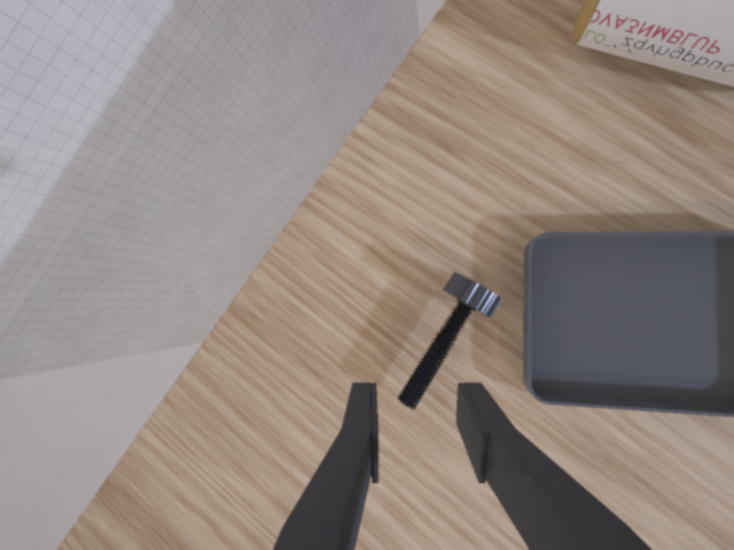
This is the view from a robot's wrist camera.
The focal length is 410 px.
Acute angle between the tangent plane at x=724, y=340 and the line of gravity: 90 deg
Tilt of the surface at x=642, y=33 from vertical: 9 deg
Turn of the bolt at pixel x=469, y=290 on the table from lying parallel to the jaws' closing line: 59 deg
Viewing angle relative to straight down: 11 deg
